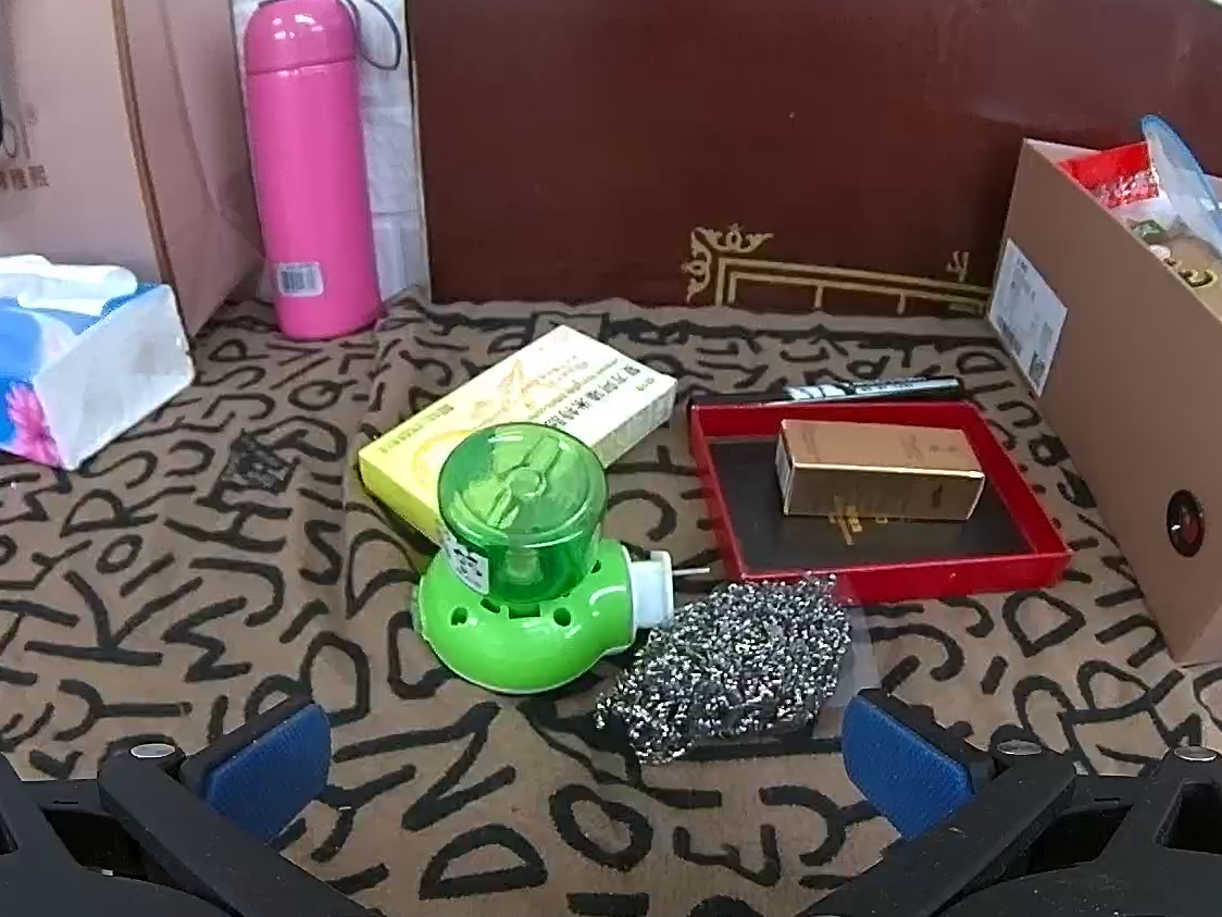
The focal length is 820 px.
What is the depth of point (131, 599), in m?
0.282
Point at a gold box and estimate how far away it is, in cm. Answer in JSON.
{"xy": [881, 471], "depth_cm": 30.1}
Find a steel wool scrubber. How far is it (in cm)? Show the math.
Pixel: (726, 672)
Edges: (704, 597), (739, 743)
Size in the image = sqrt((739 - 704)**2 + (743 - 597)**2) = 150 px
True size ~ 4.6 cm
Distance = focal length * true size / size in the image = 820 * 4.6 / 150 = 25.1 cm
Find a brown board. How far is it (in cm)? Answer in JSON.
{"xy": [775, 96], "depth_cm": 39.9}
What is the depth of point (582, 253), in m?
0.470
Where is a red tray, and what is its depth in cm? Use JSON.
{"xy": [1036, 569], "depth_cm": 28.0}
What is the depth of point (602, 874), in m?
0.200
